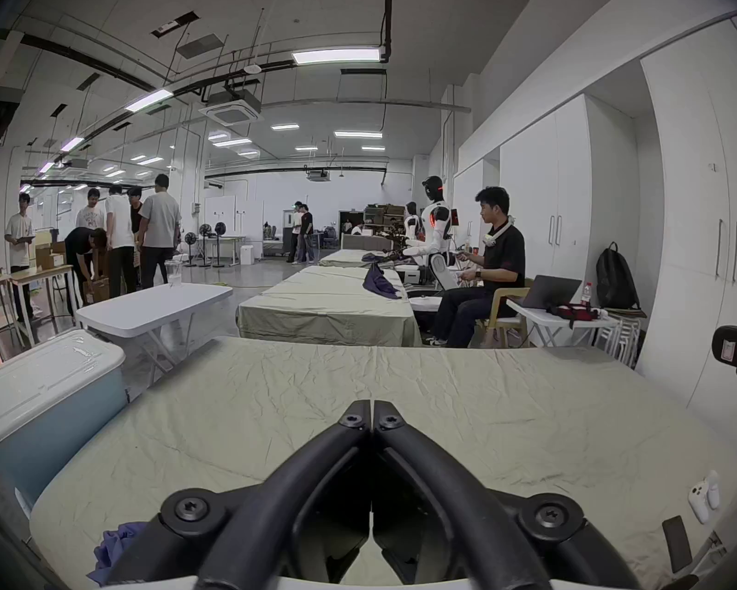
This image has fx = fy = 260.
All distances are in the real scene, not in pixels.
Find the distance between the spot at pixel (375, 126) and the spot at pixel (519, 320).
Around 7.28 m.
How distant is the spot at pixel (298, 190) from the spot at pixel (153, 305)?
Roughly 7.40 m.
Of the spot at pixel (430, 393) and the spot at pixel (278, 218), which sits deeper in the scene?
I think the spot at pixel (278, 218).
Between the spot at pixel (278, 218) and the spot at pixel (241, 433), how far is it?
They're about 7.71 m apart.
The spot at pixel (241, 433) is how far from the camera?
The depth is 0.56 m.
Camera distance of the spot at pixel (298, 190)?
Looks like 7.31 m.
distance from camera to the spot at pixel (375, 126)?
I'd estimate 6.70 m.
